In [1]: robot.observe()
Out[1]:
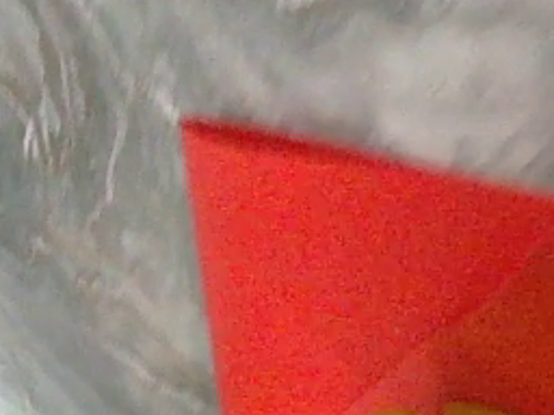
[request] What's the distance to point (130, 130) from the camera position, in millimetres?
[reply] 138
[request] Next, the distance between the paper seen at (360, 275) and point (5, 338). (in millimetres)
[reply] 139
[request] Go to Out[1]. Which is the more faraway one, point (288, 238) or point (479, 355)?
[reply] point (288, 238)
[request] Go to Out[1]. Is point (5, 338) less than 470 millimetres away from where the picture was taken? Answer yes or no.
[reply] Yes
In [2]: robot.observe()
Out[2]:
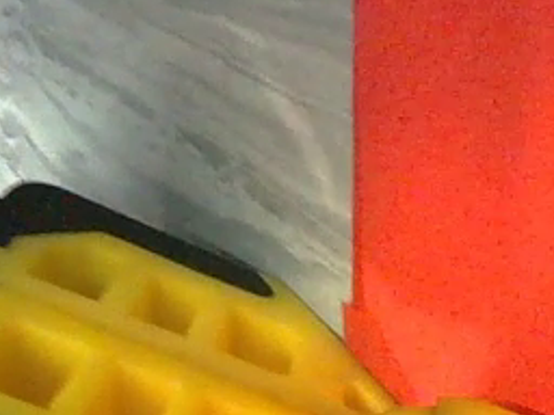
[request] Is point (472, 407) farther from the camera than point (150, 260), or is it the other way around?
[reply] point (150, 260)
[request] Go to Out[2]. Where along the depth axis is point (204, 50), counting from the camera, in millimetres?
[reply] 130
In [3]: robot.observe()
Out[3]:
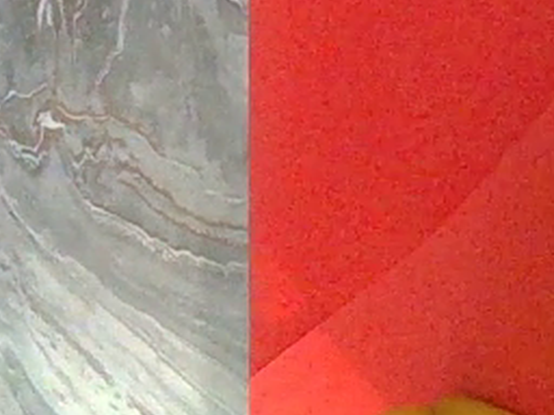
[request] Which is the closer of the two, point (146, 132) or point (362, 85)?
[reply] point (362, 85)
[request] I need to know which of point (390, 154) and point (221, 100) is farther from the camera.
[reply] point (221, 100)
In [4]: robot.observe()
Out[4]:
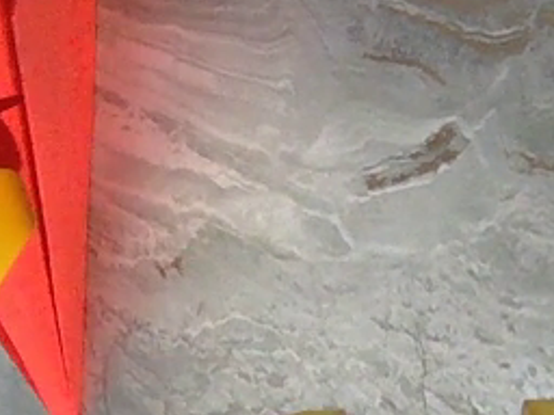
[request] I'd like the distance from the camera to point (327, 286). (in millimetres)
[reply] 162
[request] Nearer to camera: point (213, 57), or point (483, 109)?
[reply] point (483, 109)
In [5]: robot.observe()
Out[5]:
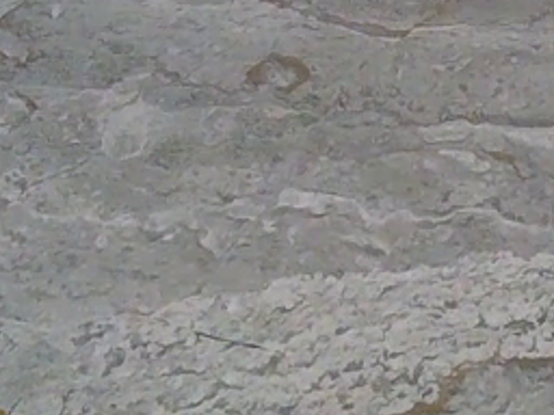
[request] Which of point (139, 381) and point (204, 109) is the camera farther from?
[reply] point (204, 109)
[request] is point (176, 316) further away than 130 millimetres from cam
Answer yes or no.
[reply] Yes
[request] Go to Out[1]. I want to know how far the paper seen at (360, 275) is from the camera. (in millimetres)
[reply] 101
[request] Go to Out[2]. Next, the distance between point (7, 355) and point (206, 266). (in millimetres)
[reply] 32
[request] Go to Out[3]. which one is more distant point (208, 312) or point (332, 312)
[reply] point (208, 312)
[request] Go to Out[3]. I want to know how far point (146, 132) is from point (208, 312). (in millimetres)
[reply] 31
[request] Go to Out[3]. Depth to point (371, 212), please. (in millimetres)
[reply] 97
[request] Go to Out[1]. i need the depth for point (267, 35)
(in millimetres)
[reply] 103
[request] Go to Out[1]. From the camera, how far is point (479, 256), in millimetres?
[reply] 85
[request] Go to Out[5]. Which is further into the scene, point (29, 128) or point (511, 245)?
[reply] point (29, 128)
